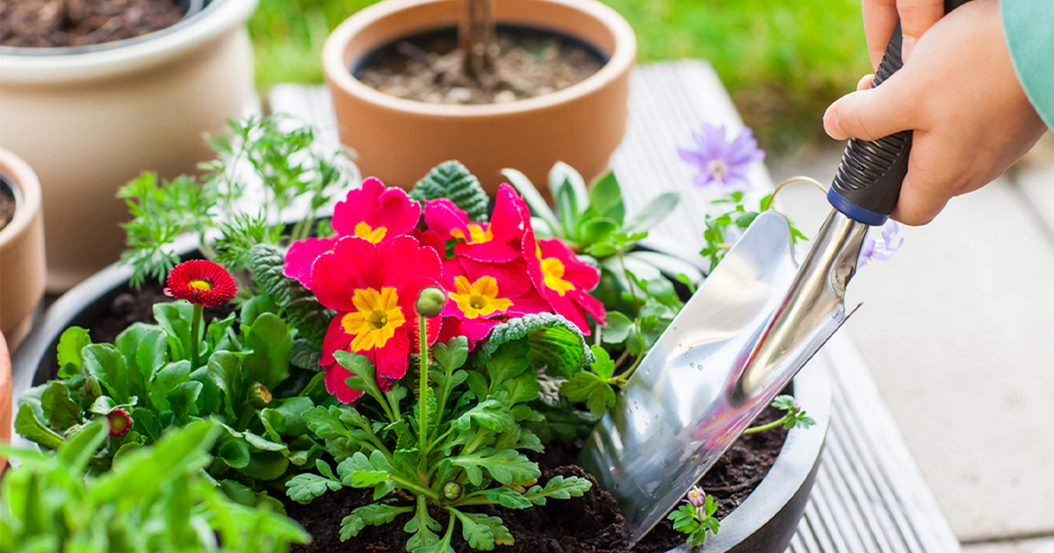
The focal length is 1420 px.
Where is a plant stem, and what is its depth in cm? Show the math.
Position in the image: (422, 395)
Opposite edges: (422, 315), (422, 470)
Size in pixels = 470 − 315 = 155 px
Real size ≈ 6.4 cm
Distance = focal length × real size / size in pixels = 1420 × 6.4 / 155 = 58.6 cm
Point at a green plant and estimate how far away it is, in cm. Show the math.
Position in the image: (185, 393)
Opposite edges: (27, 391), (327, 399)
Size in pixels = √((327 − 27)² + (399 − 391)²) = 300 px
Real size ≈ 13.1 cm
Distance = focal length × real size / size in pixels = 1420 × 13.1 / 300 = 62.0 cm
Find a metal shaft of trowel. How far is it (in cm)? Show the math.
Position in the image: (805, 306)
Opposite edges: (736, 401), (855, 222)
Size in pixels = √((855 − 736)² + (401 − 222)²) = 215 px
Real size ≈ 9.1 cm
Distance = focal length × real size / size in pixels = 1420 × 9.1 / 215 = 60.1 cm
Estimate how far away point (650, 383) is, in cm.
64.4
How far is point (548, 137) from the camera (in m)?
0.823
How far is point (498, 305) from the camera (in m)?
0.638
